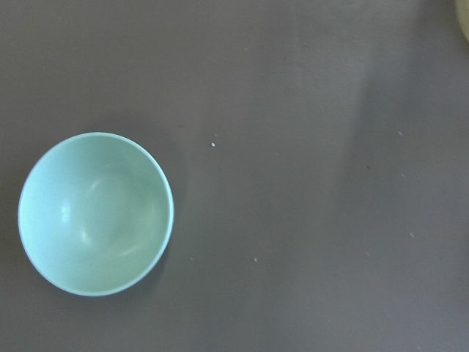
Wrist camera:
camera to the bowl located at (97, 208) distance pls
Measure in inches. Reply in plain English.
Approximately 13.2 inches.
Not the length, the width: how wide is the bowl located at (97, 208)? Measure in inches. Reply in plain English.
5.2 inches
